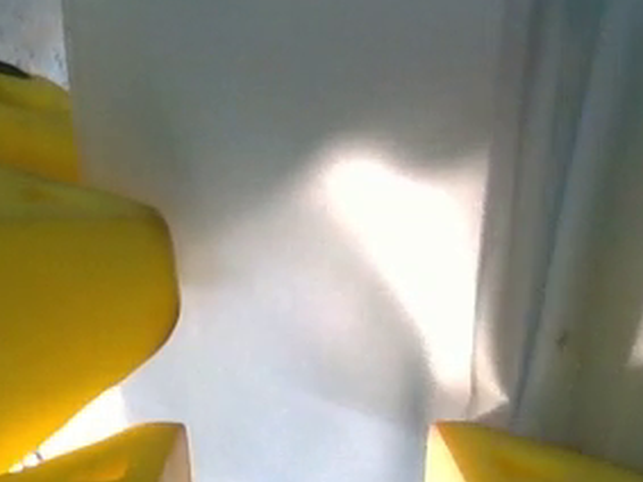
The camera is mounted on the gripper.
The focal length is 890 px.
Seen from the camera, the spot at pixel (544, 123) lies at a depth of 7.4 centimeters.
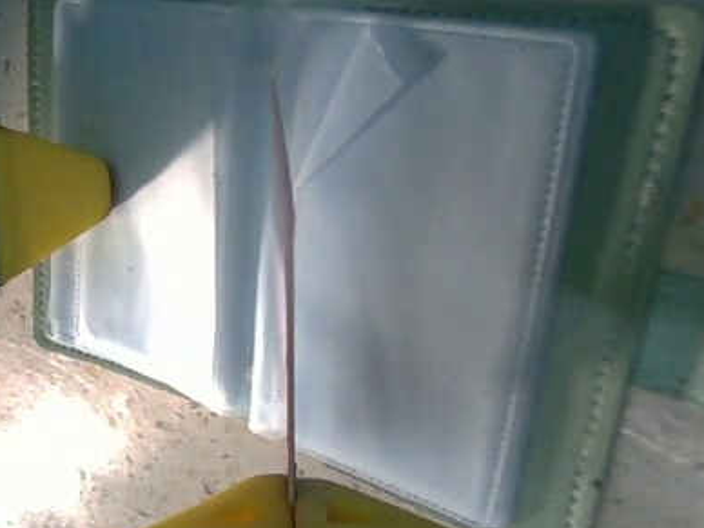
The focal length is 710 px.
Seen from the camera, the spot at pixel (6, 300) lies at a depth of 23.0 centimeters.
